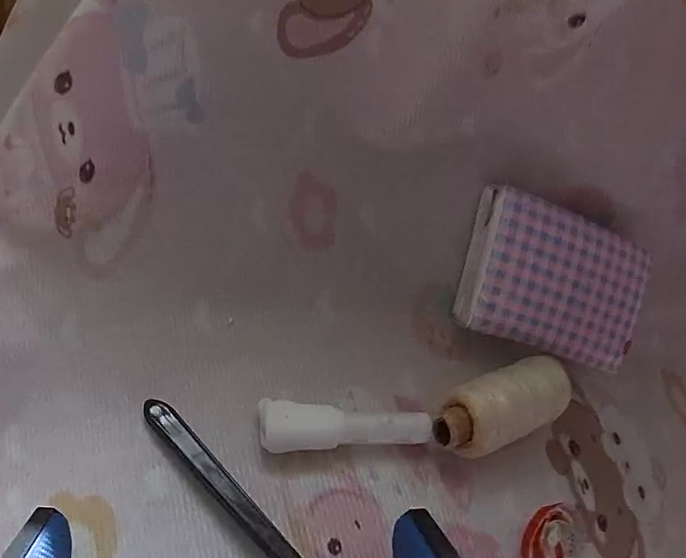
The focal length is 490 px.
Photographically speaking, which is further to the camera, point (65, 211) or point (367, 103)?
point (367, 103)

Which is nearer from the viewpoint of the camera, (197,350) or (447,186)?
(197,350)

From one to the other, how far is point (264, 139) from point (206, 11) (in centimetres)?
4.8

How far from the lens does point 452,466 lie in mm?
146

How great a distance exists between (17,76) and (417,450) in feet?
0.74

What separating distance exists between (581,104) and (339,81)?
0.299ft

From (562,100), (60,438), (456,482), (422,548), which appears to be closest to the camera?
(422,548)

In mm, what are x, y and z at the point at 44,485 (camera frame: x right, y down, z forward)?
(-81, 55, 106)

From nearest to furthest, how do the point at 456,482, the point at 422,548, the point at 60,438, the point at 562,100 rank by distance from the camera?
1. the point at 422,548
2. the point at 60,438
3. the point at 456,482
4. the point at 562,100

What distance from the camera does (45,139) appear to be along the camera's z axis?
0.403 ft

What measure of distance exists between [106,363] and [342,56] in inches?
5.14

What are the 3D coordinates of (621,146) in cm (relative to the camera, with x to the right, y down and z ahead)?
(11.1, -5.7, 16.6)

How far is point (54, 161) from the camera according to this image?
126 millimetres

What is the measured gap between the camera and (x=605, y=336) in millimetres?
171

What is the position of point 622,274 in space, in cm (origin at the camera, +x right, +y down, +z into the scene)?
(10.9, -0.7, 16.8)

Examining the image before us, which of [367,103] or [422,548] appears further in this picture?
[367,103]

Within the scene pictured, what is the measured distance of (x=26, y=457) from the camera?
0.359ft

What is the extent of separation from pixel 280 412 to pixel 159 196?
0.258 ft

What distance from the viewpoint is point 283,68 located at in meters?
0.16

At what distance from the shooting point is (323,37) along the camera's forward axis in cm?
15.8

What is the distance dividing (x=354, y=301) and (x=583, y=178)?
0.11 meters

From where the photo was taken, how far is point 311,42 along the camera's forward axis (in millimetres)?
158

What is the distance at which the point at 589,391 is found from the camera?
185 millimetres
